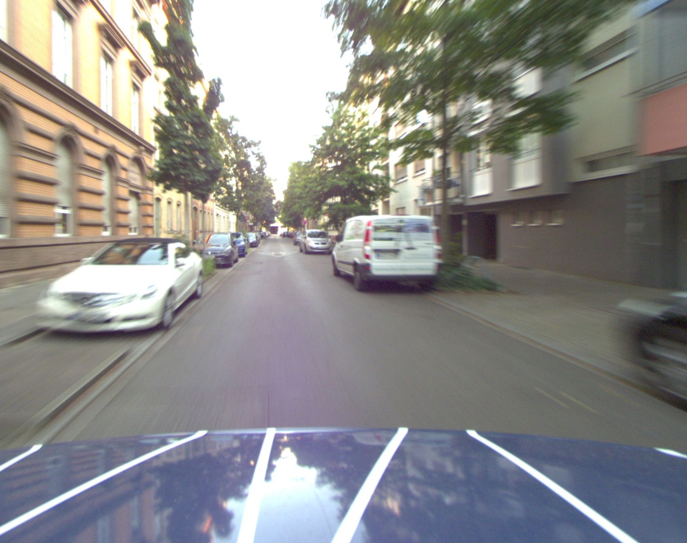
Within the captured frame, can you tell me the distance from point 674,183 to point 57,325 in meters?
11.9

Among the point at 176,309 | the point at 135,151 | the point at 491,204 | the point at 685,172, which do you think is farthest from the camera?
the point at 135,151

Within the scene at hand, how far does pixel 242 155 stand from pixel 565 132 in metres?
19.2

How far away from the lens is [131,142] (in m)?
15.7

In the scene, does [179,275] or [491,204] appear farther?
[491,204]

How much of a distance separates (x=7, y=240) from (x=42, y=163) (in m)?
2.48

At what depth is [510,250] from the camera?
15105 mm

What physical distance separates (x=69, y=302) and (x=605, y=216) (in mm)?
12138

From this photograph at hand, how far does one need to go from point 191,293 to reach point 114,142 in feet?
34.8

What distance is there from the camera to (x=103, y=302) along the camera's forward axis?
4.83 meters

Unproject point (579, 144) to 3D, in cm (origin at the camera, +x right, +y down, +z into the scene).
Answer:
(623, -354, 1175)

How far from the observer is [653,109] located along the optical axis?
825 centimetres

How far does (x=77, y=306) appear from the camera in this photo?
4905 mm

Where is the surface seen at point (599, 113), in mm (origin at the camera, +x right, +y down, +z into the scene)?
(6352, -4095, 11056)

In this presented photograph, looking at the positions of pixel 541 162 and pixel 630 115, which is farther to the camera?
pixel 541 162

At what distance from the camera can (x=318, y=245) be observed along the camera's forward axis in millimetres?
24539

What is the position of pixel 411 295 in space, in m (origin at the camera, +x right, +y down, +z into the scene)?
(1.60, 0.58, 10.64)

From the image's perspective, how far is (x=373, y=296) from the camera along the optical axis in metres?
10.1

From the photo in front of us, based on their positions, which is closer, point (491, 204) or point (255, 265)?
point (491, 204)

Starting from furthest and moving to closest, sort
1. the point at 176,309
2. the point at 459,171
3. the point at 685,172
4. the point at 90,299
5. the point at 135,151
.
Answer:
the point at 459,171 > the point at 135,151 > the point at 685,172 > the point at 176,309 > the point at 90,299

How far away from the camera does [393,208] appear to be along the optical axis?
28.2 metres

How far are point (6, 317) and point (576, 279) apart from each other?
13744 mm

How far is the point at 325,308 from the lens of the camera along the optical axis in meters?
8.48
